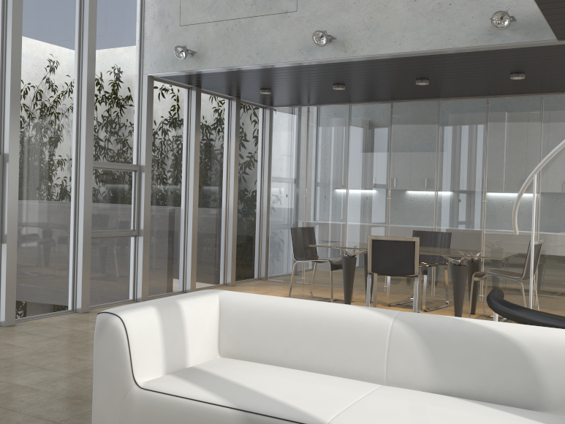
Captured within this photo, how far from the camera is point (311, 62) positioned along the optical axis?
663 centimetres

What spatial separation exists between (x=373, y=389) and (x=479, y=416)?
550mm

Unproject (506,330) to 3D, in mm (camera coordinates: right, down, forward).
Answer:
(1047, 552, 2996)

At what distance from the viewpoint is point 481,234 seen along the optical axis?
840 centimetres

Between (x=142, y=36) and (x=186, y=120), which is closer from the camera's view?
(x=142, y=36)

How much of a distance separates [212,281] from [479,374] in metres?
6.46

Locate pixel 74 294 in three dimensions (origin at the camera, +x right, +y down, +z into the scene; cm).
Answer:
(-221, 88, 700)

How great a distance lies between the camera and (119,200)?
755 cm

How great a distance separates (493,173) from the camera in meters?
8.33

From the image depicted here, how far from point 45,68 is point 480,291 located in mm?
5841

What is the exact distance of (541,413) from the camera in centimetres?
277

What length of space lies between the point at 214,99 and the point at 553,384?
6.98m

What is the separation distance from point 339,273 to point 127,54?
4.25 metres

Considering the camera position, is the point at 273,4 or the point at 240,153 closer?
the point at 273,4

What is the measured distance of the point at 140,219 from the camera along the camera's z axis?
25.5 feet

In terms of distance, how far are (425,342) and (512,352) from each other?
0.41m

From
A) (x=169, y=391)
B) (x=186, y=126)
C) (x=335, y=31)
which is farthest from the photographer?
(x=186, y=126)

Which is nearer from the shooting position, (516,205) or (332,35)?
(516,205)

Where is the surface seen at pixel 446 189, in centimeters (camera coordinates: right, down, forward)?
(222, -30, 868)

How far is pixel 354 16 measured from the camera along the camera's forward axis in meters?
6.35

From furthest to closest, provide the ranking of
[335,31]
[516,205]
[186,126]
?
[186,126] → [335,31] → [516,205]

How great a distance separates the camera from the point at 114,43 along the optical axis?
739 cm

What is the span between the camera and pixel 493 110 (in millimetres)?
8319
